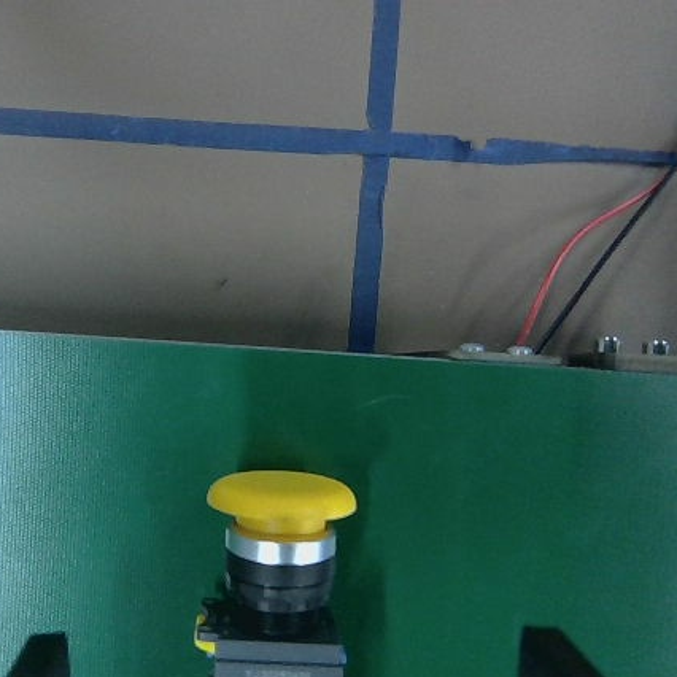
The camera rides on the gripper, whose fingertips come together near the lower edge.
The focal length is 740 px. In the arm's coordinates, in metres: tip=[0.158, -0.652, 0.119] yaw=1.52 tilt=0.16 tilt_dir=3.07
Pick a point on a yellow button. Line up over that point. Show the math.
Yellow button: pixel (275, 504)
Going straight down, the gripper lands at: (280, 608)
Error right in the picture: about 0.000 m
Error up in the picture: about 0.026 m
Picture right, in the arm's axes = (cos(yaw), sin(yaw)) = (cos(1.52), sin(1.52)) = (0.051, 0.999)
Picture up, in the arm's axes = (-sin(yaw), cos(yaw)) = (-0.999, 0.051)
Move = error right * picture right + error up * picture up = 0.000 * (0.051, 0.999) + 0.026 * (-0.999, 0.051) = (-0.026, 0.001) m
Goal = tip + move = (0.158, -0.652) + (-0.026, 0.001) = (0.132, -0.651) m
Distance to move = sqrt((-0.026)^2 + 0.001^2) = 0.026 m
Already lined up (within 0.02 m)? 0.026 >= 0.02, so no
